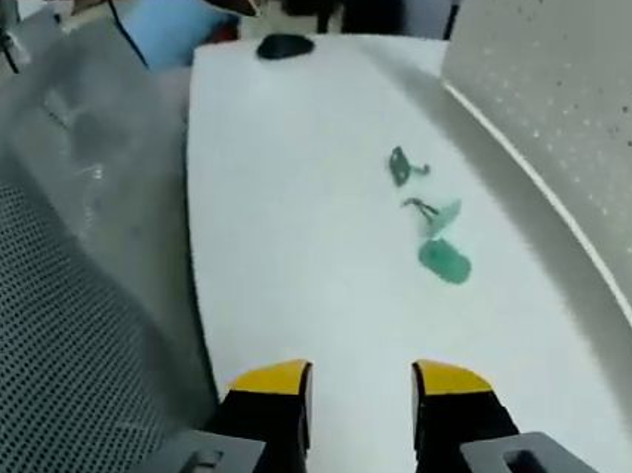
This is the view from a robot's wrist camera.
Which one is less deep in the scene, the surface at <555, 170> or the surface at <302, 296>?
the surface at <302, 296>
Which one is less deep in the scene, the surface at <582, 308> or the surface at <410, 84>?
the surface at <582, 308>
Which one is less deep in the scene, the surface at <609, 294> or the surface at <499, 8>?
the surface at <609, 294>
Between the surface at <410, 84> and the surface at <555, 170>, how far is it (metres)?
0.257 m
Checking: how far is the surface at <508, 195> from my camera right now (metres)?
0.297 m
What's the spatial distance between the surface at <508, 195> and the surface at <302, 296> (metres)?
0.248 m
